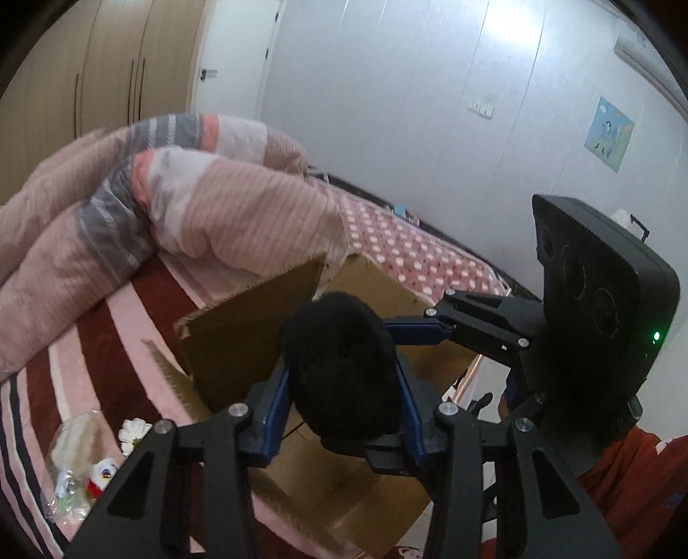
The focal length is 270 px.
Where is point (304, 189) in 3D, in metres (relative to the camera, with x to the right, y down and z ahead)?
(-0.058, -0.151, 0.372)

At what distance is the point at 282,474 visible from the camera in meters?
0.220

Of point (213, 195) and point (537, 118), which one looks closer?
point (213, 195)

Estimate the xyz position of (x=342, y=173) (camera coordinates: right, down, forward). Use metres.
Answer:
(-0.005, -1.019, 2.127)

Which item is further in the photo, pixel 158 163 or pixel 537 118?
pixel 537 118

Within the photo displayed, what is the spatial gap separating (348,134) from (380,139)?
12.12 inches

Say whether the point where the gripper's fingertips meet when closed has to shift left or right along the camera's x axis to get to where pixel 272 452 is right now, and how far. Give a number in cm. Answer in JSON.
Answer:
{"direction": "left", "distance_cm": 2.2}

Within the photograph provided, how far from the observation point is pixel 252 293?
6.70 inches

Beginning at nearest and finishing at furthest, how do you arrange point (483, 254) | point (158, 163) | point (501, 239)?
1. point (158, 163)
2. point (501, 239)
3. point (483, 254)

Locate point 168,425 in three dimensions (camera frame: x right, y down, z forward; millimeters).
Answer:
(-57, 44, 65)

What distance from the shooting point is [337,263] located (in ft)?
1.377

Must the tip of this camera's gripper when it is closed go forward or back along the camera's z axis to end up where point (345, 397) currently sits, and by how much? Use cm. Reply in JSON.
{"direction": "back", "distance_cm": 3.8}

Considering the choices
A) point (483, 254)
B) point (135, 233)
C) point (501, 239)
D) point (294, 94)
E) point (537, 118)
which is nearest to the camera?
point (135, 233)

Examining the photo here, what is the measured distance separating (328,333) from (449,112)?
6.205 feet

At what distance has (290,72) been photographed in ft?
6.146

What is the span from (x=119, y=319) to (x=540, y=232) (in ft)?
1.626

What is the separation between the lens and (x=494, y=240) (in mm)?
1604

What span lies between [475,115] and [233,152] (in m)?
1.583

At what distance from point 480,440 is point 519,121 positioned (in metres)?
1.852

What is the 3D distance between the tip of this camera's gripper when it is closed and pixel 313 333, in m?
0.038

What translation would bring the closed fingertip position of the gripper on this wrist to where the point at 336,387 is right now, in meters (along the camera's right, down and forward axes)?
(-0.002, 0.001, -0.037)

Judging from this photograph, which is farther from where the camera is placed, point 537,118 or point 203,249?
point 537,118

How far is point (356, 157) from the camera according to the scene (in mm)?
1972

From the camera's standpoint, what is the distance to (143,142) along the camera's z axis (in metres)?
0.326

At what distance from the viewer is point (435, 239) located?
0.669 meters

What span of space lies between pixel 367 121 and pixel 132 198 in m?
1.930

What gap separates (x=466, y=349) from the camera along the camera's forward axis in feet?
0.648
